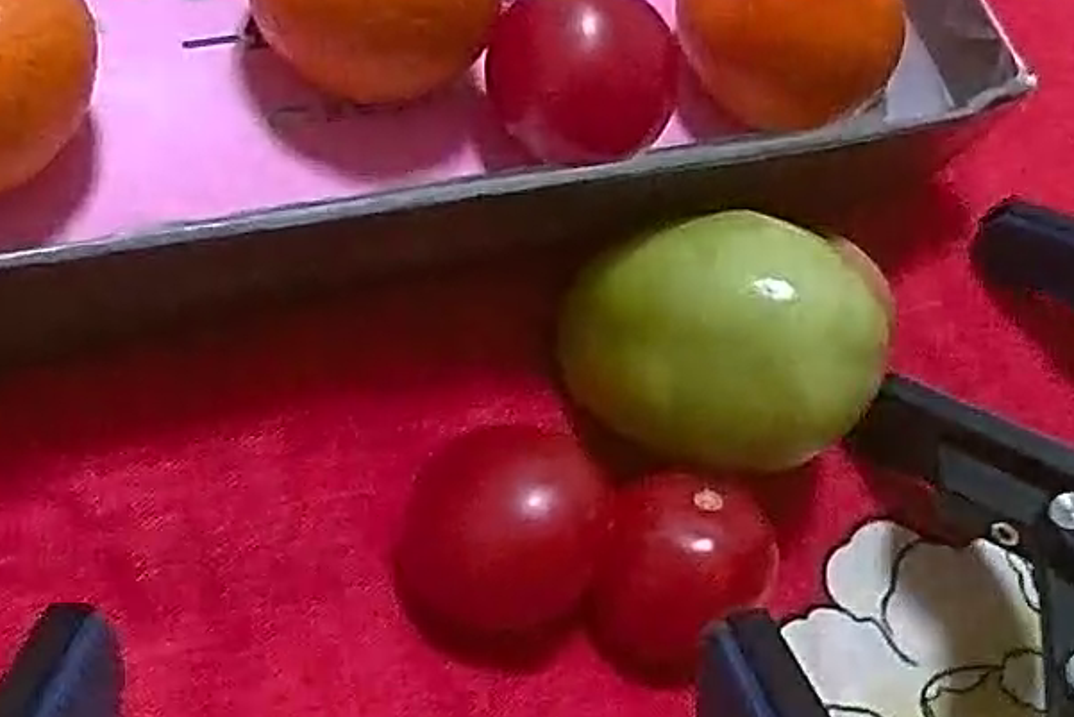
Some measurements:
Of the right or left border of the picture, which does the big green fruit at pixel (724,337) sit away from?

left

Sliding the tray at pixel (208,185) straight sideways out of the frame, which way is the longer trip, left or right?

right

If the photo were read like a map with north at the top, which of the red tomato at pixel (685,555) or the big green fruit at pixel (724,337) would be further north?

the big green fruit

